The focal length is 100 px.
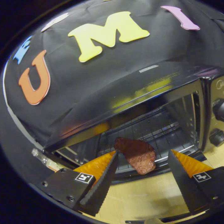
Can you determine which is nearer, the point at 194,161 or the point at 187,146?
the point at 194,161

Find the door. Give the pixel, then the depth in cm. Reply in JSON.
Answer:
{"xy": [157, 169], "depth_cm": 15.2}

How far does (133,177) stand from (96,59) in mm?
508

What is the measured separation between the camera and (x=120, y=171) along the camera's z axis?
0.625 feet

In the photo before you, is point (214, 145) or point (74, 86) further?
point (74, 86)

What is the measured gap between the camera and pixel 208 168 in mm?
49

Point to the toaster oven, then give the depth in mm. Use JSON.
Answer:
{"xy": [141, 102], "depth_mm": 91}

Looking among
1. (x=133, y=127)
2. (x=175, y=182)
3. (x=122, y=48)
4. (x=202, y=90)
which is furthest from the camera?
(x=122, y=48)

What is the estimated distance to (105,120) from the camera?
10.6cm

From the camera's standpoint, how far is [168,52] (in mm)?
341

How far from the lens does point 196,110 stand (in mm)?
96

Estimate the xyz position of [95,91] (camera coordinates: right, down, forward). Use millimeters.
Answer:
(-81, -109, 463)

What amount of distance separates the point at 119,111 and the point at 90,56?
0.438 metres

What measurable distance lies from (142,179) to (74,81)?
51.0 centimetres

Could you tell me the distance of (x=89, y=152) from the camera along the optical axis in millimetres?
257

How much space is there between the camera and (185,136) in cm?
16.9

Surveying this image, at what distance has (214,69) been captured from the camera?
5.9cm

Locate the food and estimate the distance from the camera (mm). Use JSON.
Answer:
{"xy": [137, 154], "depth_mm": 170}

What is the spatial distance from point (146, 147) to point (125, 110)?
0.119 metres

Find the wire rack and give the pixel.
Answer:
(156, 132)

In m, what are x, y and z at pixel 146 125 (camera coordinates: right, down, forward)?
(0.100, 0.047, 0.275)
